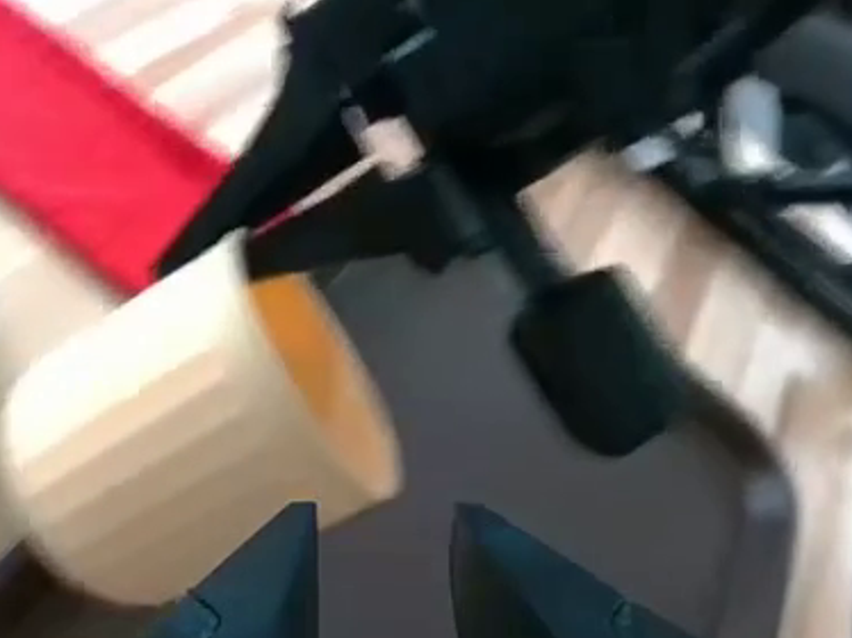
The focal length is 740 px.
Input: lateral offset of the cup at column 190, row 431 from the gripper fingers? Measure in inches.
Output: left by 1.7
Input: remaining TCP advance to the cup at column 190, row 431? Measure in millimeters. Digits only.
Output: 71
